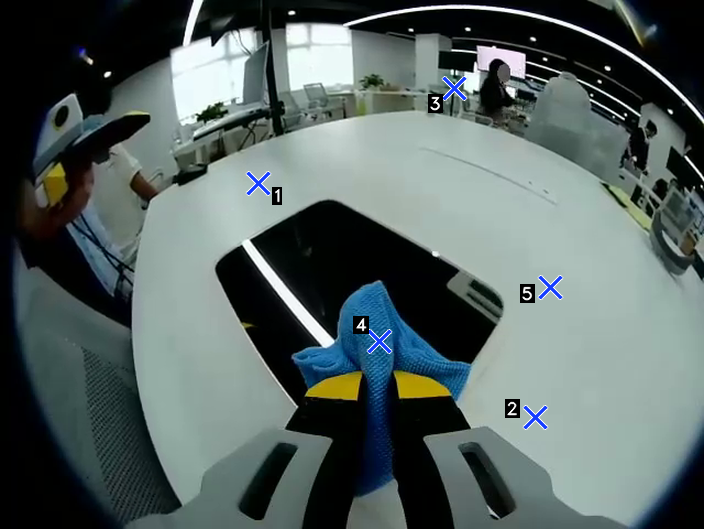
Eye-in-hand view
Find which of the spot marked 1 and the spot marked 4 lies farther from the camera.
The spot marked 1 lies farther out.
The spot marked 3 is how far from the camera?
Looks like 2.623 m.
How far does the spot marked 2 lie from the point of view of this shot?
The depth is 0.098 m.
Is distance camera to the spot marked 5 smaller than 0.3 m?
Yes.
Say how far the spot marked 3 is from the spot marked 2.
About 4.130 m, straight-line.
